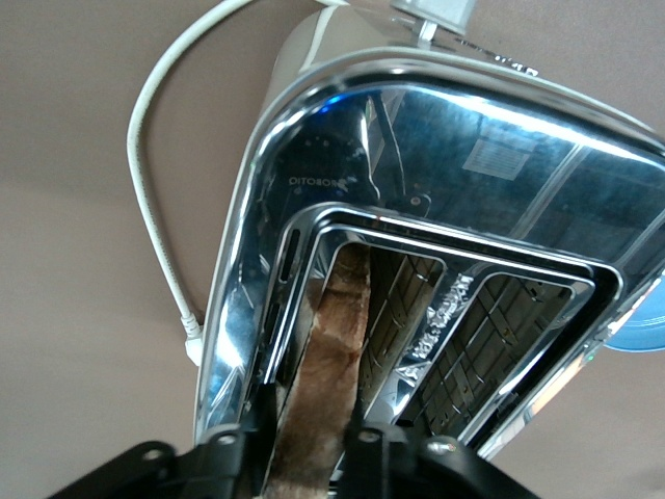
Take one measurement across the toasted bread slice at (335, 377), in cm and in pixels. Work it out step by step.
Physical size ≈ 1.9 cm
Endpoints: (299, 368), (357, 383)
Size in the image = √((357 − 299)² + (383 − 368)²) = 60 px
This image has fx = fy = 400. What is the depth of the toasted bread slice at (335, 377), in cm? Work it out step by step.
Depth = focal length × physical size / size in the image = 400 × 1.9 / 60 = 12.7 cm
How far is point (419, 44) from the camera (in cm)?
12.8
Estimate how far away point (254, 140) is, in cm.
10.9
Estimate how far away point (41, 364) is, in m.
0.399
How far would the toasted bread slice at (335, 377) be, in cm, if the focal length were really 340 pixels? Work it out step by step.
Depth = focal length × physical size / size in the image = 340 × 1.9 / 60 = 10.8 cm
